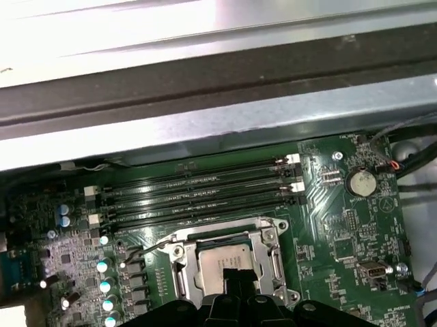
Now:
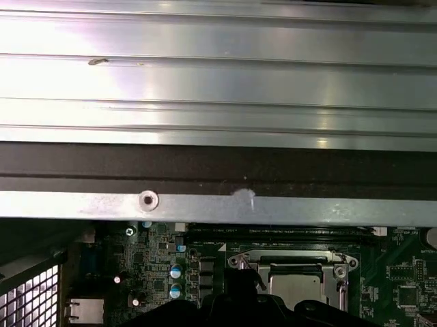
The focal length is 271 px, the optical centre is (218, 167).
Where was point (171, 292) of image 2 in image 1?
[101, 286]
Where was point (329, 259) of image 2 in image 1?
[257, 226]
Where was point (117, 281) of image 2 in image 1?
[44, 284]
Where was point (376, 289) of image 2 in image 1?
[311, 247]
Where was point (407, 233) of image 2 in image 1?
[333, 185]
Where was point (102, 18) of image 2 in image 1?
out of view
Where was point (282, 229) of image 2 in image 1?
[204, 204]
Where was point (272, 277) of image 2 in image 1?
[199, 254]
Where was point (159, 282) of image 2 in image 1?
[91, 279]
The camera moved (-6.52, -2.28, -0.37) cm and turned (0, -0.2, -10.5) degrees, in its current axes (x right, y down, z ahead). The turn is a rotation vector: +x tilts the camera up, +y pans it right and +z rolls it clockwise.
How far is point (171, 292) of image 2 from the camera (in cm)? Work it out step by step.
Match in image 1: (101, 286)
Lens distortion: small
Corrected for the turn = (101, 286) rotated by (0, 0.2, 10.5) degrees = (82, 263)
Disparity in x = 82 - 171 = -89 px
Pixels from centre = 82 - 218 = -136 px
Depth = (focal length × move right - pixels from centre × move ahead) / disparity = (271 × (-6.52) - (-136) × (-0.37)) / (-89) = (-1766.92 - 50.32) / (-89) = -1817.24 / (-89) = 20.4 cm
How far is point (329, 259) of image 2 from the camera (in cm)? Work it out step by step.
Match in image 1: (257, 226)
Lens distortion: small
Corrected for the turn = (257, 226) rotated by (0, 0.2, 10.5) degrees = (247, 232)
Disparity in x = 247 - 329 = -82 px
Pixels from centre = 247 - 218 = 29 px
Depth = (focal length × move right - pixels from centre × move ahead) / disparity = (271 × (-6.52) - 29 × (-0.37)) / (-82) = (-1766.92 - (-10.73)) / (-82) = -1756.19 / (-82) = 21.4 cm
